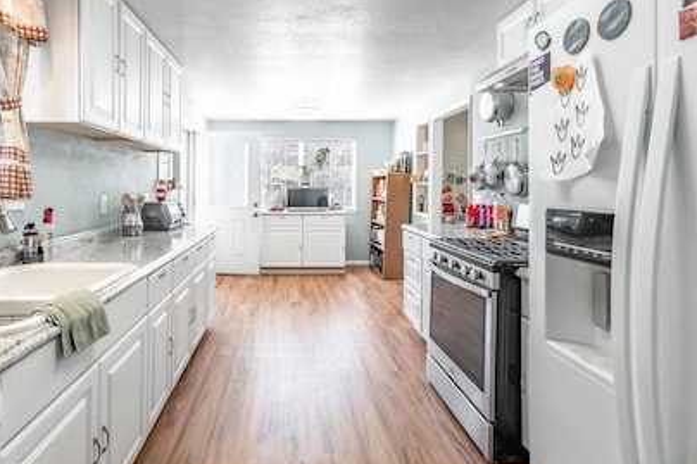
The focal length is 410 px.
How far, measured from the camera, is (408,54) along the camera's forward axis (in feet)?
10.9

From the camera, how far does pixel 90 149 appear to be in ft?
7.99

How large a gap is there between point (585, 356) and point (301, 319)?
3.07 metres

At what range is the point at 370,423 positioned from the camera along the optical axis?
2.33m

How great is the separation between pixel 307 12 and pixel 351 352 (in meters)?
2.42

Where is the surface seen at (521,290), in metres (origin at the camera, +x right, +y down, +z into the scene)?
(0.77, 0.25, 2.03)

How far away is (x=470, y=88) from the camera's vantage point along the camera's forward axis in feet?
13.0

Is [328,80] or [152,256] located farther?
[328,80]

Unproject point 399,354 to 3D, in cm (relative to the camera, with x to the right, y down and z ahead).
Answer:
(34, 89, 326)

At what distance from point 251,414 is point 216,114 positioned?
4794 mm

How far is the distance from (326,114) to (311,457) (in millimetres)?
4755

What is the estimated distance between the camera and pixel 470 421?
2.23 meters

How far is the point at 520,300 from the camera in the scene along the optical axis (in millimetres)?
2029

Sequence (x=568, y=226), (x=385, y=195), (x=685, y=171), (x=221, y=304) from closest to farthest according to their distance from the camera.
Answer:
(x=685, y=171) → (x=568, y=226) → (x=221, y=304) → (x=385, y=195)

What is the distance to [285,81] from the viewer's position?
158 inches

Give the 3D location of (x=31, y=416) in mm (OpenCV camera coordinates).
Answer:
(-787, 452, 975)

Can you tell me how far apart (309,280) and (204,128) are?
9.29 ft

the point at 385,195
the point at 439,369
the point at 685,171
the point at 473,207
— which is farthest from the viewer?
the point at 385,195

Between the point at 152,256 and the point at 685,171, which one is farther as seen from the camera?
the point at 152,256

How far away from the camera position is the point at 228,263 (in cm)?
563

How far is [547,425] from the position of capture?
1235 millimetres

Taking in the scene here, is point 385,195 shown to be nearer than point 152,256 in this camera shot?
No

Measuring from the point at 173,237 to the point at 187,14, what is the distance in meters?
1.50
